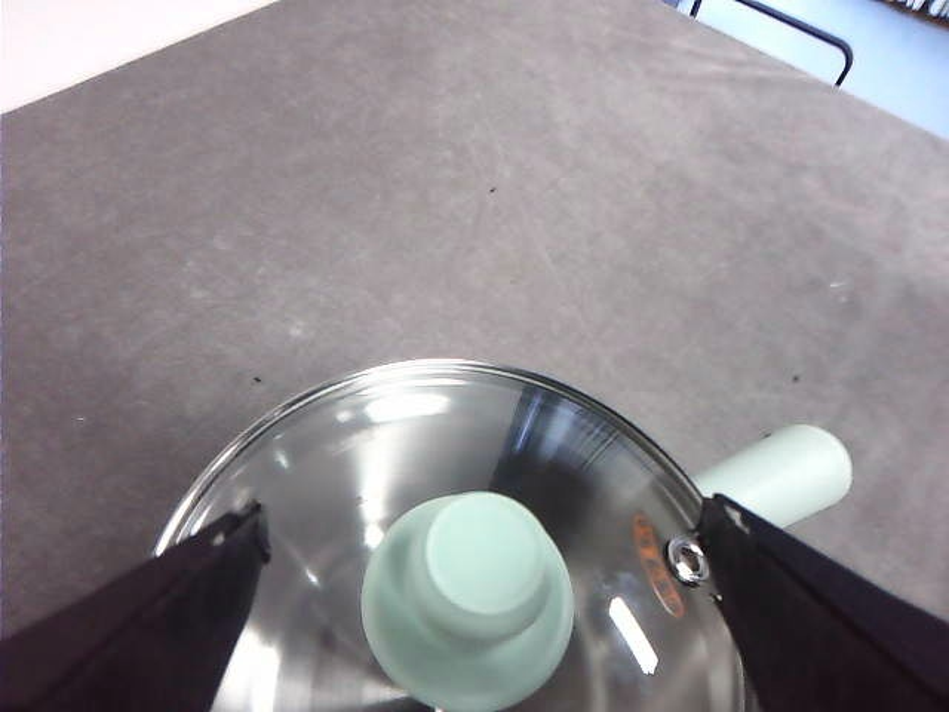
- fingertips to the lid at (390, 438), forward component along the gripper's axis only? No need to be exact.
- Looks like 69 millimetres.
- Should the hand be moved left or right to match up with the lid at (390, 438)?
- I'd say left.
